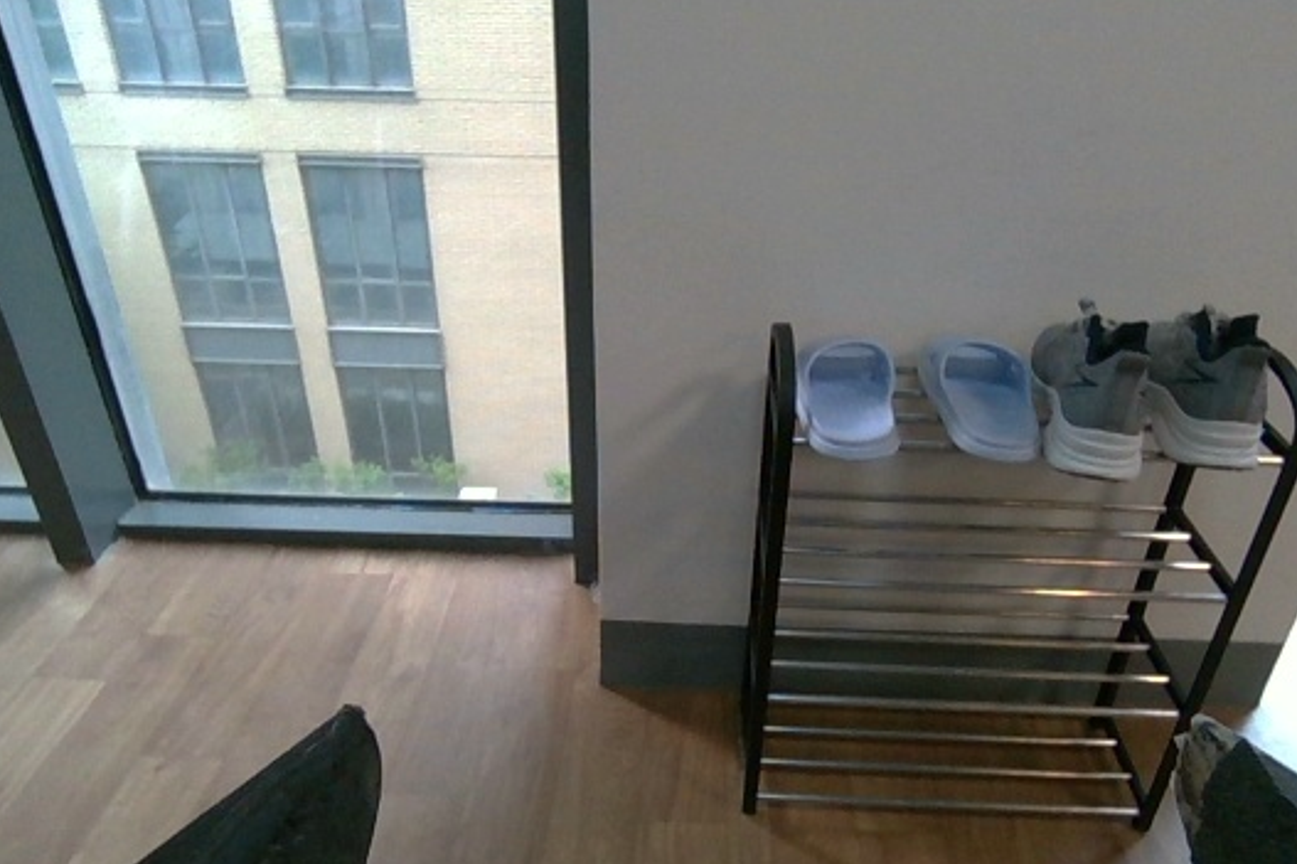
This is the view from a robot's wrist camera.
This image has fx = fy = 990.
### To get to the pale blue slide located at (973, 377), what vertical direction in the photo does the rack located at (1034, 633) need to move in?
Up

### Is the pale blue slide narrow enough to fit between the fingers when they open to 6 inches? Return a boolean.
True

### hey, quick one: which side does the pale blue slide need to scoot toward to be centred horizontally in the picture?
Left

